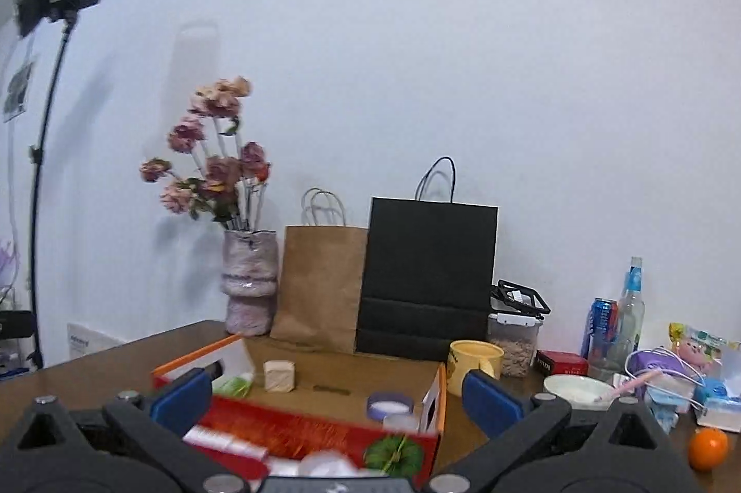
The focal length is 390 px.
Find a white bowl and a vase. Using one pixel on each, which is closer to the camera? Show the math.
White bowl: at (580, 390), depth ≈ 48.3 cm
Vase: at (249, 255), depth ≈ 84.0 cm
Comparison: 48.3 < 84.0
Answer: white bowl
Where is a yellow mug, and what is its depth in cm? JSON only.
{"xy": [468, 355], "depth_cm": 59.1}
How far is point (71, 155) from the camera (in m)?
1.209
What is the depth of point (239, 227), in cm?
86.6
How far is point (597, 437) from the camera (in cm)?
6.3
